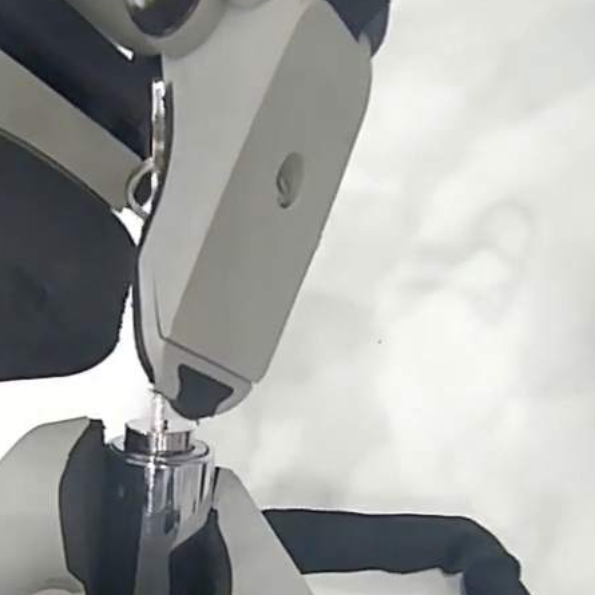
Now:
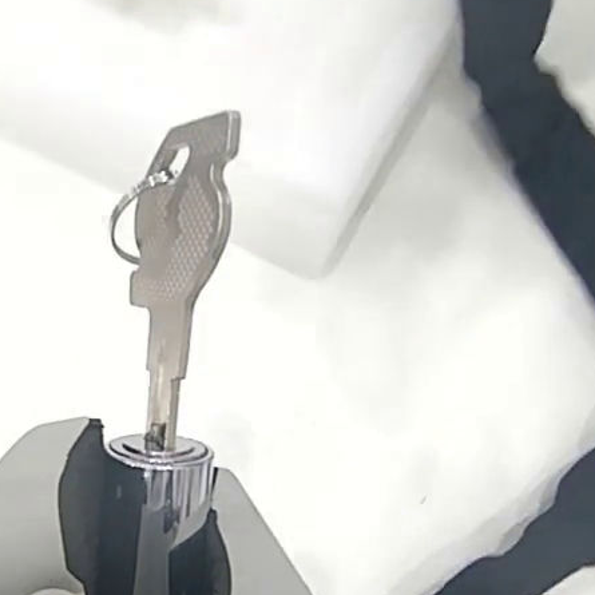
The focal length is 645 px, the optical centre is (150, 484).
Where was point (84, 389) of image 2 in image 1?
out of view
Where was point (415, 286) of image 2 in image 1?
hidden
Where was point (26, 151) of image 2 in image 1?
out of view
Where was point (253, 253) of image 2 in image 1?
hidden
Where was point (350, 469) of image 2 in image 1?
out of view
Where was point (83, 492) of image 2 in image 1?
on the gripper
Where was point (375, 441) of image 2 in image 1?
out of view
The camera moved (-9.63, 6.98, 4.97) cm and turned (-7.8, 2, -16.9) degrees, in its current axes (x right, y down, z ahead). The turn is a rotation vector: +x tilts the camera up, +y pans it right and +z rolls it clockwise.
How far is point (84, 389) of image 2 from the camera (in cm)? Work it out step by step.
Same point in image 1: out of view, so can't triangulate
Depth ≈ 23.9 cm
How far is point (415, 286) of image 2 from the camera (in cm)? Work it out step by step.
Same point in image 1: hidden, so can't triangulate
Depth ≈ 24.1 cm
